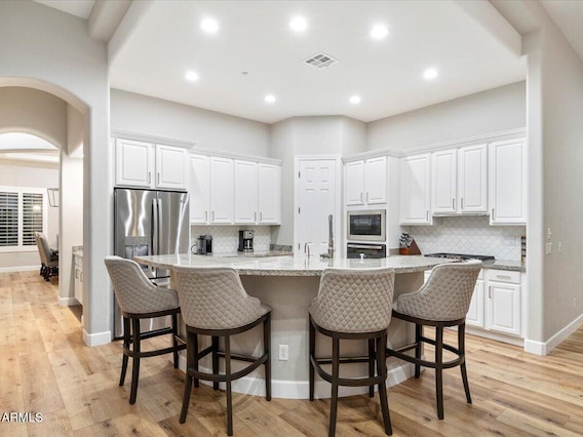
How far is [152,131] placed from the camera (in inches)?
207

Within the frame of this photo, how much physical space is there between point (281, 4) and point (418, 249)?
3.91 meters

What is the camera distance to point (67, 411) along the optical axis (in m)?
2.55

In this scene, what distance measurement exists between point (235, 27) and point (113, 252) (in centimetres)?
277

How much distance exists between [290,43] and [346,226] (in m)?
3.08

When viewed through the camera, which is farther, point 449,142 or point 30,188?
point 30,188

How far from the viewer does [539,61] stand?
3.62 metres

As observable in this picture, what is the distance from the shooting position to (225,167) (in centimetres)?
562

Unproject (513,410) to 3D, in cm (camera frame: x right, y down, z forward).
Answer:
(158, 137, 251)

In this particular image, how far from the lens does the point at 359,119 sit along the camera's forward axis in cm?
619

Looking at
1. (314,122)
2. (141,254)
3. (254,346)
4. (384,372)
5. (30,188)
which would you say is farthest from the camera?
(30,188)

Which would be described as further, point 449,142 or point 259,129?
point 259,129

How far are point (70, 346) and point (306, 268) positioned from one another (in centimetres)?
309

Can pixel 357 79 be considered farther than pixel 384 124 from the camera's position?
No

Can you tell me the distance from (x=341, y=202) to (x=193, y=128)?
265 centimetres

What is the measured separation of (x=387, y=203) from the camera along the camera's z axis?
5253 millimetres

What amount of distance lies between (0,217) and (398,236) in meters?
10.1

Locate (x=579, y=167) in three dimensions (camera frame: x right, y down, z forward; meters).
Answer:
(3.65, -0.64, 4.47)

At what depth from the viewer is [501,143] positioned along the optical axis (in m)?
4.32

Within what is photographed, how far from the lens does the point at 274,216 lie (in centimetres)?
619

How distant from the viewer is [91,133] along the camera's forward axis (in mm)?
3962

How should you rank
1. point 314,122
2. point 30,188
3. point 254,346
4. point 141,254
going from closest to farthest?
point 254,346 → point 141,254 → point 314,122 → point 30,188

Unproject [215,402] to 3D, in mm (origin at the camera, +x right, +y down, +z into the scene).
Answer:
(-563, 1357, 2639)
